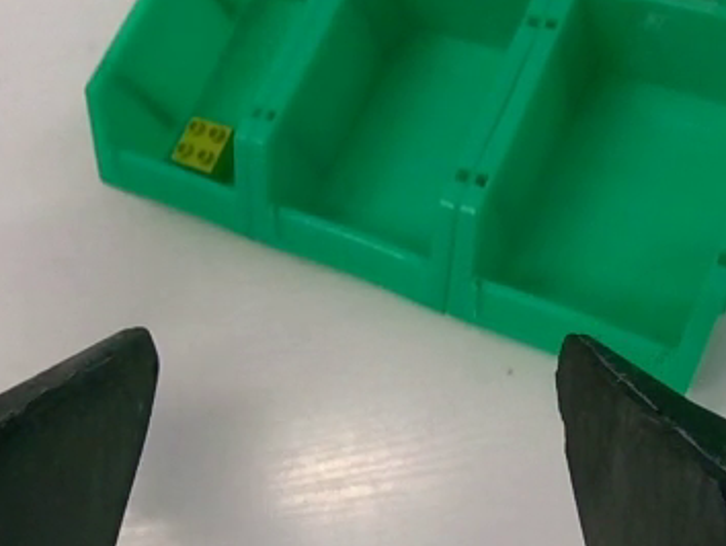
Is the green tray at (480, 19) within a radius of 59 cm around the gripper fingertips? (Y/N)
Y
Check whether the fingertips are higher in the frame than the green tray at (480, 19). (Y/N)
N
